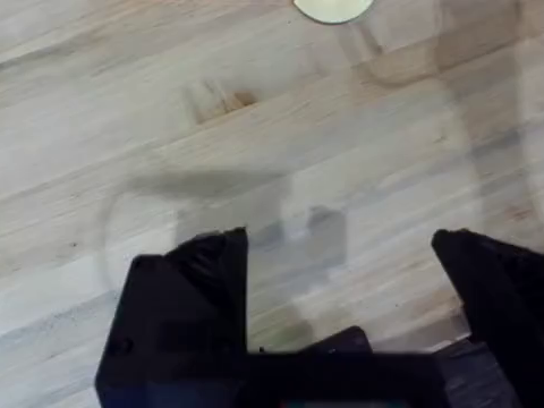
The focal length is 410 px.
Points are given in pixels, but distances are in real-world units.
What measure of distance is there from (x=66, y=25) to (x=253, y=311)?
38.3cm

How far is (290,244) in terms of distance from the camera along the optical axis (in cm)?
48.6

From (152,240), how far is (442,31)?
427 millimetres

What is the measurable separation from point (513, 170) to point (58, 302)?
0.564m

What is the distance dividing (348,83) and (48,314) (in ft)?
1.420

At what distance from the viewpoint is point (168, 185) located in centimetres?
46.3

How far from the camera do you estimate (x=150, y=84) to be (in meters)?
0.459

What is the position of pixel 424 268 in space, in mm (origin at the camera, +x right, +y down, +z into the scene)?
(185, 78, 513)

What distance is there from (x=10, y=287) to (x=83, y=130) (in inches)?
7.45

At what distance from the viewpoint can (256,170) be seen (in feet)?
1.572

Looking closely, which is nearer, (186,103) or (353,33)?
(186,103)

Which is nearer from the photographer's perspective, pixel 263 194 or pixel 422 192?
pixel 263 194

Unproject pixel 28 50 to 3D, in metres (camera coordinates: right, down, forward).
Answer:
(-0.266, -0.168, 0.438)

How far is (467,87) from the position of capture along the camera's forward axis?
1.708 feet

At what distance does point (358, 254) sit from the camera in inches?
19.67

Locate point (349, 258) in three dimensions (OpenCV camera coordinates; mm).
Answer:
(92, 66, 498)

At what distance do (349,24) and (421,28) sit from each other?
0.291 feet

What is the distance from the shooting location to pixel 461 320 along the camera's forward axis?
0.521 meters

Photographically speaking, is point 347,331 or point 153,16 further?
point 347,331

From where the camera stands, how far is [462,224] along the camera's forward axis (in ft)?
1.709

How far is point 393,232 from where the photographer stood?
0.507 meters
